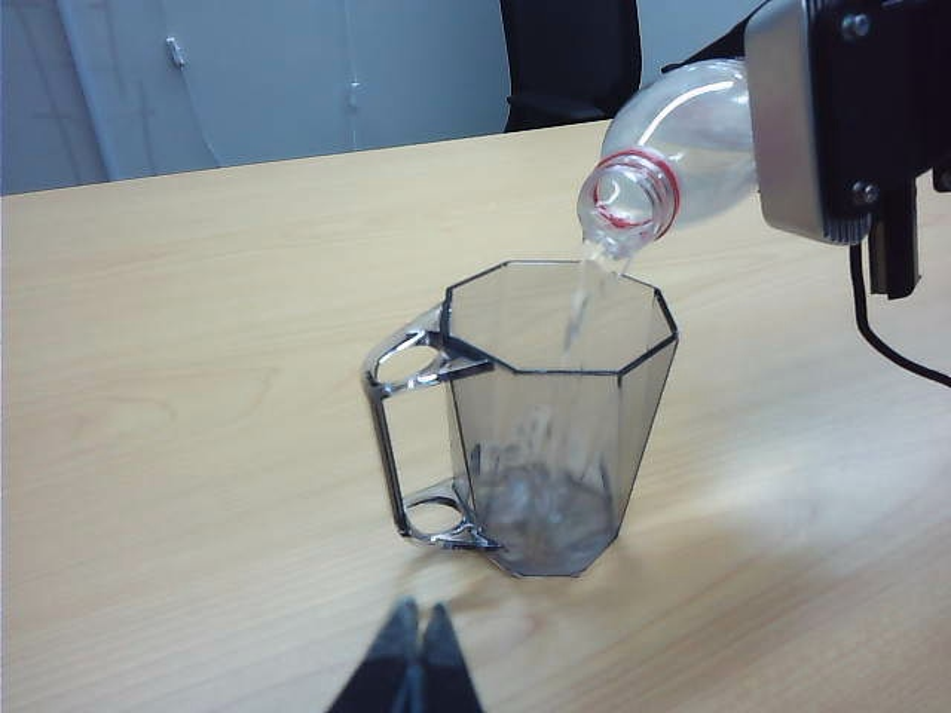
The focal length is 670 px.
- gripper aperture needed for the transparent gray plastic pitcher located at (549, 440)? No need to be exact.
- 10 cm.
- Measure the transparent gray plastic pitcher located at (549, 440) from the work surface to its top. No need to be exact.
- 10 cm.
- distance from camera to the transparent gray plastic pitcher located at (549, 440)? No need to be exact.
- 22 cm.
